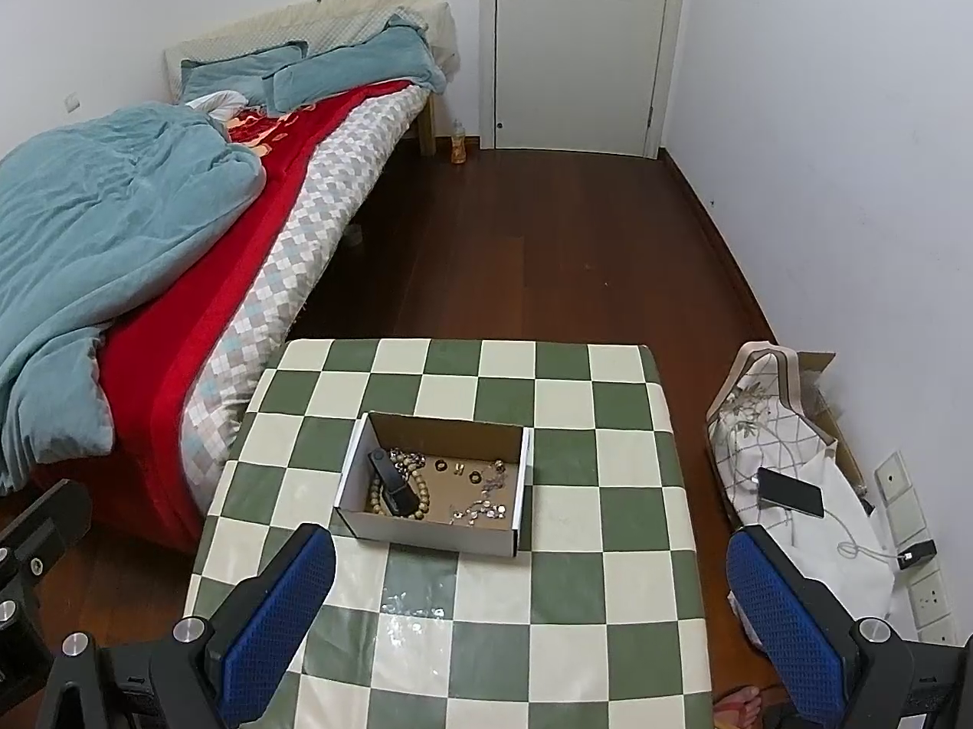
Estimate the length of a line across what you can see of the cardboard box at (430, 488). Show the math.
Actual size ≈ 13.4 cm
Edges: (423, 547), (439, 419)
Apparent size = sqrt((439 - 423)^2 + (547 - 419)^2) = 129 px
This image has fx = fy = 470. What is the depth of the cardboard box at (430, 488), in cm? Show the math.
Depth = focal length * actual size / apparent size = 470 * 13.4 / 129 = 48.8 cm
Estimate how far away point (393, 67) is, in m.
1.51
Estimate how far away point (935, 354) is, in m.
0.61
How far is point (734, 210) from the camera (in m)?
1.45
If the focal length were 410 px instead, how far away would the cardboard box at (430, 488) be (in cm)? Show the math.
Depth = focal length * actual size / apparent size = 410 * 13.4 / 129 = 42.6 cm
